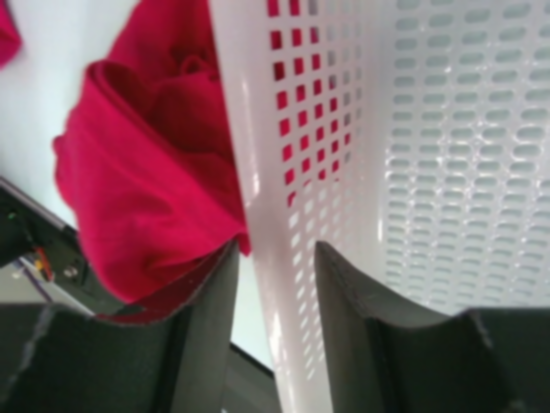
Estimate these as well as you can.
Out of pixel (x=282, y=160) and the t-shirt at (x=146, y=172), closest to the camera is pixel (x=282, y=160).
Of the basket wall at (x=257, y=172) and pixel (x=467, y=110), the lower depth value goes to the basket wall at (x=257, y=172).
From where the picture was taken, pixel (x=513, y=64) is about 16.2 cm away.
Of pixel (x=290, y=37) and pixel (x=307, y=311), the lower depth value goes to pixel (x=290, y=37).
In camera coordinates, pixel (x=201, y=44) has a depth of 18.6 cm.
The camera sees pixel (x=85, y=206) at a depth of 16.2 cm.
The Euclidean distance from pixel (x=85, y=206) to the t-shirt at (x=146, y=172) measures 3.5 cm.
